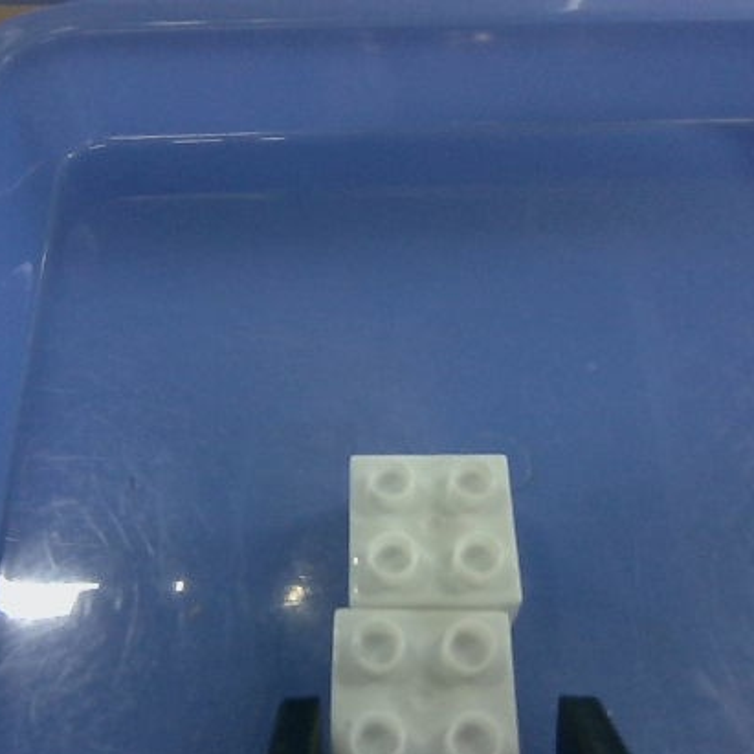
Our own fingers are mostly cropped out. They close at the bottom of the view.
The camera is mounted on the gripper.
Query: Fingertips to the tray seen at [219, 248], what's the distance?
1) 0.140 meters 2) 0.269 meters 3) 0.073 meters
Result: 1
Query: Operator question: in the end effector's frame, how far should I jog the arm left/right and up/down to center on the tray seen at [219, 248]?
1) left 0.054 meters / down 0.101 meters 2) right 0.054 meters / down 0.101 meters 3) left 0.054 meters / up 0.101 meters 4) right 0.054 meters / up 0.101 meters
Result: 3
